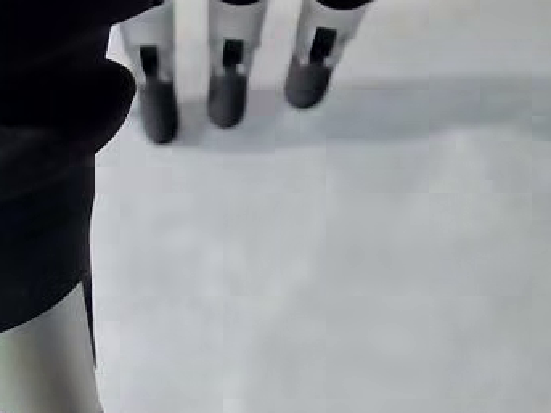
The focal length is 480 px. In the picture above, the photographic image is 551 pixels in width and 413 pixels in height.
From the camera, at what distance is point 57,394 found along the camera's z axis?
7.5 centimetres

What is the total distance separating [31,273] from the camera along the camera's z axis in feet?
0.20

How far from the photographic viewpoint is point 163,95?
18.6cm

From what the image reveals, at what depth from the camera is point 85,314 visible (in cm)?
8.2

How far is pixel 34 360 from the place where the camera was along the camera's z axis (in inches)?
2.71

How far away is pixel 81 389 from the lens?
8.0 cm
